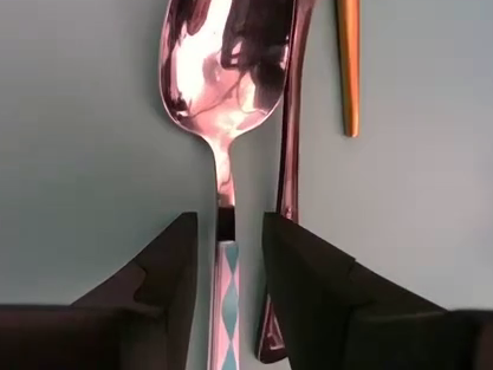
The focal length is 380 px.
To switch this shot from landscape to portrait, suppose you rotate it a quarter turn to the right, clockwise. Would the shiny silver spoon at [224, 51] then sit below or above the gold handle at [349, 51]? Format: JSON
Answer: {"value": "above"}
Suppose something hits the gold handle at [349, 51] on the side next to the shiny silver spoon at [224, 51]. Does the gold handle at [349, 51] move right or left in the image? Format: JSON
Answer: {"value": "right"}
